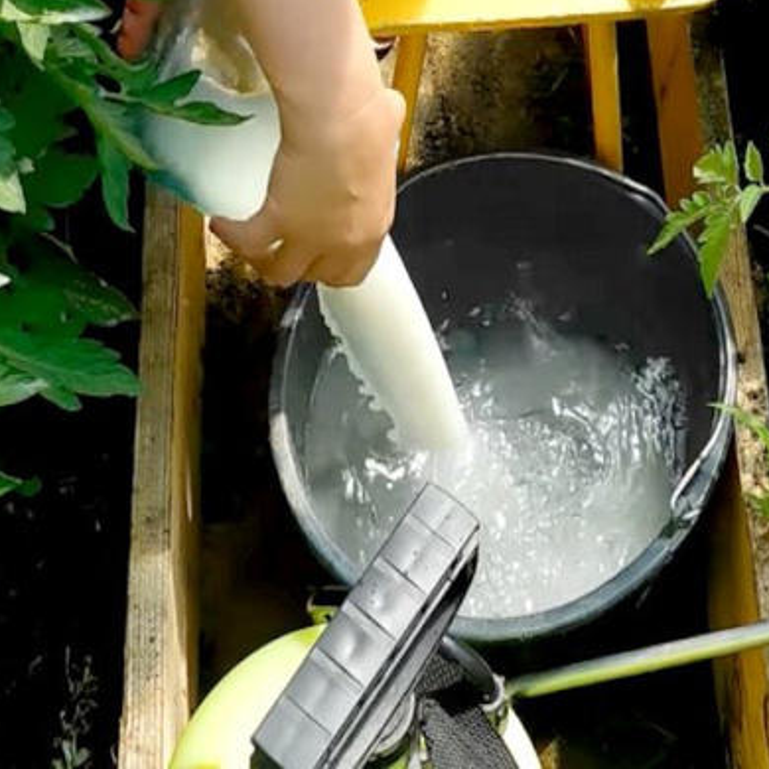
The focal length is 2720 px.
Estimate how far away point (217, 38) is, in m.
1.384
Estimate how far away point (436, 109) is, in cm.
189.4
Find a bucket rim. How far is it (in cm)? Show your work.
Pixel: (679, 499)
Edge pixels: (273, 440), (730, 444)
Size in pixels = √((730 − 273)² + (444 − 440)²) = 457 px
Real size ≈ 26.5 cm
Depth = focal length × real size / size in pixels = 2720 × 26.5 / 457 = 157.7 cm
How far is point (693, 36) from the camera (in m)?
1.719
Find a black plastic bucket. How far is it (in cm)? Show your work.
Pixel: (559, 273)
Edge pixels: (275, 458), (693, 249)
Size in pixels = √((693 − 275)² + (458 − 249)²) = 467 px
Real size ≈ 29.6 cm
Depth = focal length × real size / size in pixels = 2720 × 29.6 / 467 = 172.4 cm
